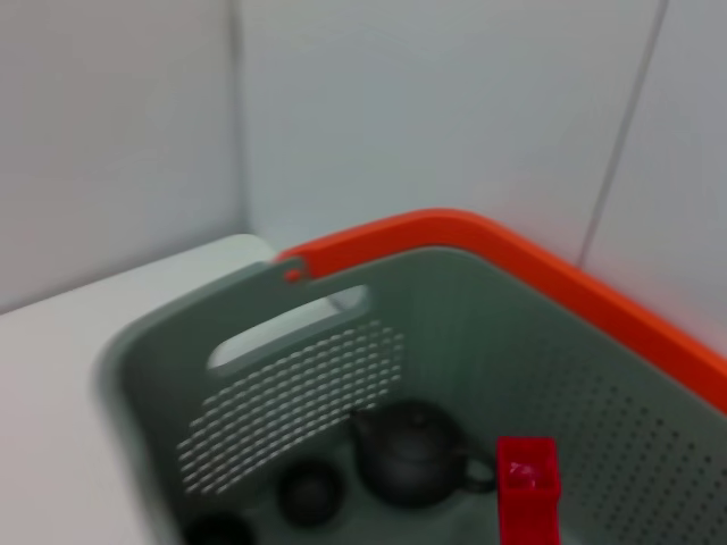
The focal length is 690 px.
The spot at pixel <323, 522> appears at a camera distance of 477 mm.
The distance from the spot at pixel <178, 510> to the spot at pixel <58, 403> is 176 mm.
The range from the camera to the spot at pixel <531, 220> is 437 mm.
